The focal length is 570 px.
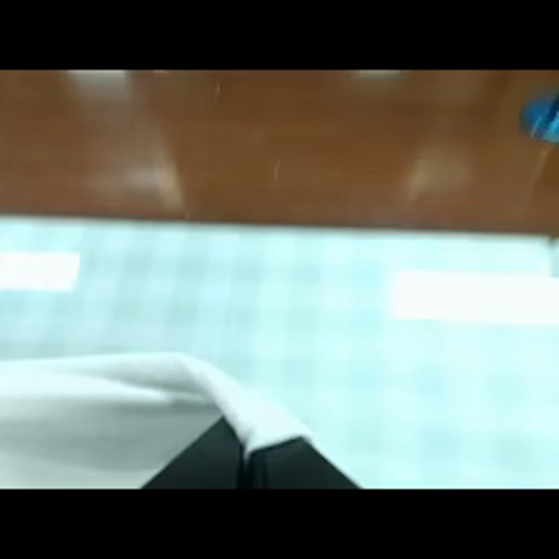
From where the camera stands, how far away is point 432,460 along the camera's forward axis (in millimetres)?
612

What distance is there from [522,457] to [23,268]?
671mm

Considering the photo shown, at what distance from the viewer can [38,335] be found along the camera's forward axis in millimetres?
742

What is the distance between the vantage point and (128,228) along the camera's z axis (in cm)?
83.5

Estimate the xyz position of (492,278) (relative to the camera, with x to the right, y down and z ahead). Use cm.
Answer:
(32.2, -4.2, 73.7)

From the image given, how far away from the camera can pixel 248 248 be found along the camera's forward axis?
79.9 cm

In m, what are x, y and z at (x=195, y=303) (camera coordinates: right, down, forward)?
(-0.062, -0.010, 0.753)

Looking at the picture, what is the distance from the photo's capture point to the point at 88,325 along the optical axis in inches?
29.39

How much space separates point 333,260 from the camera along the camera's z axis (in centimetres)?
77.7

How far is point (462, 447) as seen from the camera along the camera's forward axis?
2.020 feet

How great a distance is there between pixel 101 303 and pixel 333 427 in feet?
1.137

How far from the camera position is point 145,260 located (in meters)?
0.799

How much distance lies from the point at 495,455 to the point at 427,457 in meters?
0.069

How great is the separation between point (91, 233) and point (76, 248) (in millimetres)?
33

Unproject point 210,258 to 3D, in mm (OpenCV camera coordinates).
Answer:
(-44, -73, 793)

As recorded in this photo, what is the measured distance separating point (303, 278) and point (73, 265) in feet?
1.055

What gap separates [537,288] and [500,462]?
245 millimetres

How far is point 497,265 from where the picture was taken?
74.7cm
